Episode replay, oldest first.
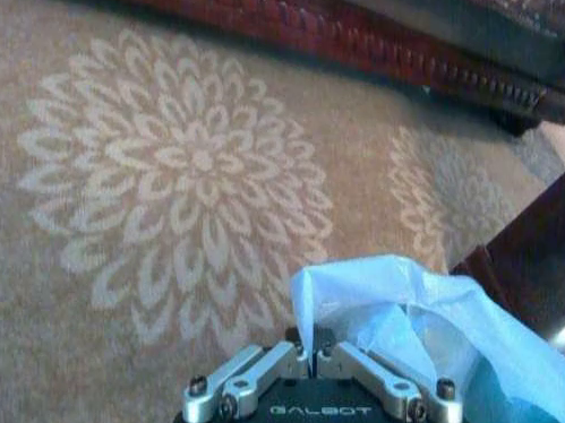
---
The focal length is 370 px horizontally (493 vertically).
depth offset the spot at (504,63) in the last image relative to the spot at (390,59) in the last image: 15.3 cm.
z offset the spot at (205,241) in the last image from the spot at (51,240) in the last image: 8.6 cm.
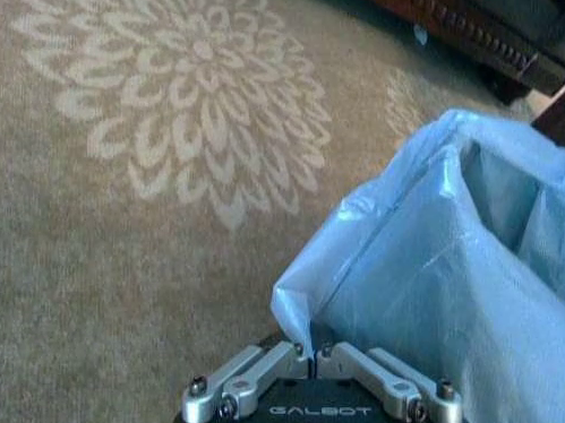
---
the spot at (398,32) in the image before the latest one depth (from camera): 73.3 cm.
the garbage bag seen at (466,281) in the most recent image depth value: 15.2 cm.
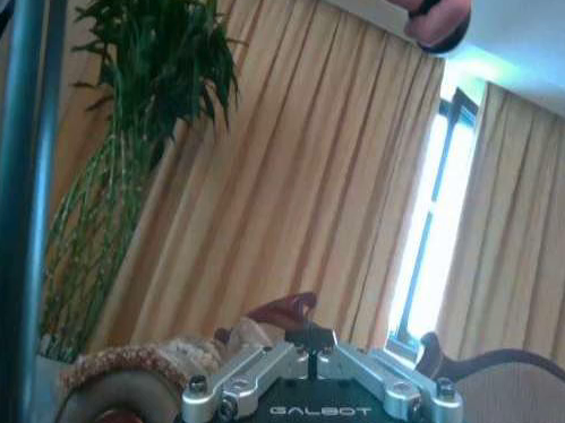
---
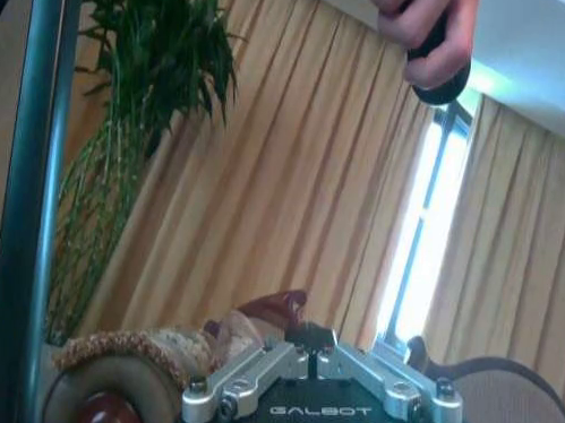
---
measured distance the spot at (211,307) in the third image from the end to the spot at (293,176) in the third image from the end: 20.6 cm.
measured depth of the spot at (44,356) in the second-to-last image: 137.4 cm.
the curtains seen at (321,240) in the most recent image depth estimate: 232.5 cm.
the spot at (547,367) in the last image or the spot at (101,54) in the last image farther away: The spot at (547,367) in the last image.
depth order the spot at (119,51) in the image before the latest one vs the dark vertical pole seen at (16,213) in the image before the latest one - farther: The spot at (119,51) in the image before the latest one.
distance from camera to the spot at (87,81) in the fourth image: 231.6 cm.
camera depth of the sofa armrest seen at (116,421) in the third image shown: 72.2 cm.
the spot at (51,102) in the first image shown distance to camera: 49.4 cm.
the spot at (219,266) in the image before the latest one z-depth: 225.0 cm.
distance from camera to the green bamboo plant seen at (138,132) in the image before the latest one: 168.4 cm.
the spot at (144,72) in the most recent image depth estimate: 167.1 cm.
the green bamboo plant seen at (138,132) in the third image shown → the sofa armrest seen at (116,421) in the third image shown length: 116.7 cm.
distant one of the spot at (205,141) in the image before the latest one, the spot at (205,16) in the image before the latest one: The spot at (205,141) in the image before the latest one.
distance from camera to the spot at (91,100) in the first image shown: 52.3 cm.
